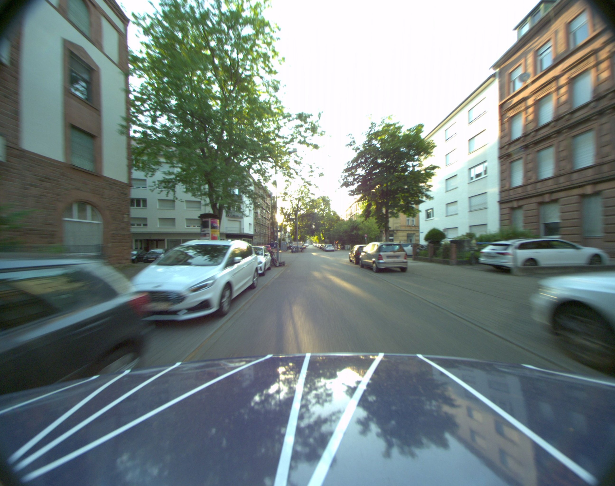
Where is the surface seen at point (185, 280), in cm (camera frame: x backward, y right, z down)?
(-425, -242, 68)

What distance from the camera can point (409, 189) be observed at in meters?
14.4

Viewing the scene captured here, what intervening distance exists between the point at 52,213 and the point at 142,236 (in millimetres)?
24180

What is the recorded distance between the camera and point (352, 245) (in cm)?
4652

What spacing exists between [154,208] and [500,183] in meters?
40.0

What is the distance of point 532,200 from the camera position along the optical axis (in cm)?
1484

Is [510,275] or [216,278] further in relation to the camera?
[510,275]

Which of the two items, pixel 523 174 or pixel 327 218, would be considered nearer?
pixel 523 174

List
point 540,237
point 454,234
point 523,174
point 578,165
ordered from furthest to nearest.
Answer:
1. point 454,234
2. point 523,174
3. point 540,237
4. point 578,165

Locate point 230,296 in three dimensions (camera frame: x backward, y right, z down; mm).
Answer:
(-5014, -1809, 1180)

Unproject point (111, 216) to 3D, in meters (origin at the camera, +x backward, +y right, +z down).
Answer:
(-12.65, -11.55, -1.70)

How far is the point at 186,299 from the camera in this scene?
12.8 ft

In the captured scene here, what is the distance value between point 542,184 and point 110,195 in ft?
88.7

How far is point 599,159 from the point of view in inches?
449

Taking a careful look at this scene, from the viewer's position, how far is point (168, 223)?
31925 mm

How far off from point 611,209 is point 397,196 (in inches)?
409

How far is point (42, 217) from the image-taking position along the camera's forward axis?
9378mm

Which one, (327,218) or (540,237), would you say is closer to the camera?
(540,237)

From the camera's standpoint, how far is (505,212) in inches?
665

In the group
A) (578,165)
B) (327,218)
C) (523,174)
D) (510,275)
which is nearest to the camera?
(510,275)

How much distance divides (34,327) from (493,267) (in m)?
13.5

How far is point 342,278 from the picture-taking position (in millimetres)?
10159

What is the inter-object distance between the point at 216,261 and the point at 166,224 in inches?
1212
